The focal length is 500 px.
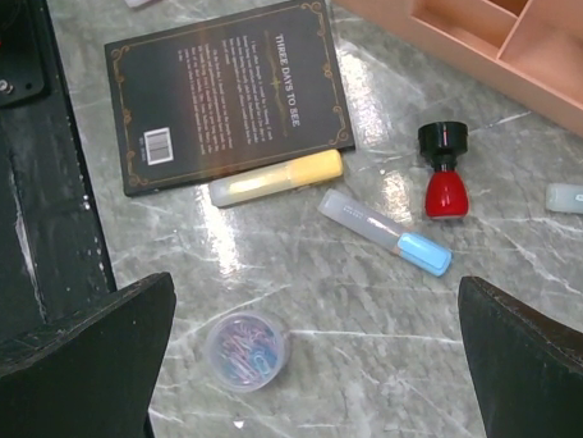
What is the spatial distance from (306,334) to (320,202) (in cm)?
11.2

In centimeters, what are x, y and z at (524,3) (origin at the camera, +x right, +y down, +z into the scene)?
(19.3, -17.9, 40.2)

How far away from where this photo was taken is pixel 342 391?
0.413 meters

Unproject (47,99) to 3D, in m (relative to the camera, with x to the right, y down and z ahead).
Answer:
(-0.231, -0.114, 0.495)

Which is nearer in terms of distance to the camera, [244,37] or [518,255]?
[518,255]

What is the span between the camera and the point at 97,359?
0.347ft

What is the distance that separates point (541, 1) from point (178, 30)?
1.037 feet

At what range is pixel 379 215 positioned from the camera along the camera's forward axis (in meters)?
0.419

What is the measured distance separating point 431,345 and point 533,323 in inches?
12.88

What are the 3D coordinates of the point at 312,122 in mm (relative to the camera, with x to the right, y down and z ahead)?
(19, -85, 442)

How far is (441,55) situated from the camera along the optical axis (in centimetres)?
43.5

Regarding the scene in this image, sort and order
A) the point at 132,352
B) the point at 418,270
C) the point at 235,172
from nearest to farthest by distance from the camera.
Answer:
the point at 132,352 → the point at 418,270 → the point at 235,172

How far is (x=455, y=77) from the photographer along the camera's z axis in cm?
43.9

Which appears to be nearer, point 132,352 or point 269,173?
point 132,352

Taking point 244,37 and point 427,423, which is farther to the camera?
point 244,37

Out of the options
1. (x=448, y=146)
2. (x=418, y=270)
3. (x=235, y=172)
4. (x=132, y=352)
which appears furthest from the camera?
(x=235, y=172)

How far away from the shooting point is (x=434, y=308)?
16.22 inches

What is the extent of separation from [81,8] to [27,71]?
0.266 feet

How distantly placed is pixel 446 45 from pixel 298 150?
15.3cm

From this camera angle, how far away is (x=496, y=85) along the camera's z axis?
1.388ft

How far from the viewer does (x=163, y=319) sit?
0.471 ft

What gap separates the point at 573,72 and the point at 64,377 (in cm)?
43.8

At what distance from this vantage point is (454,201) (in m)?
0.392
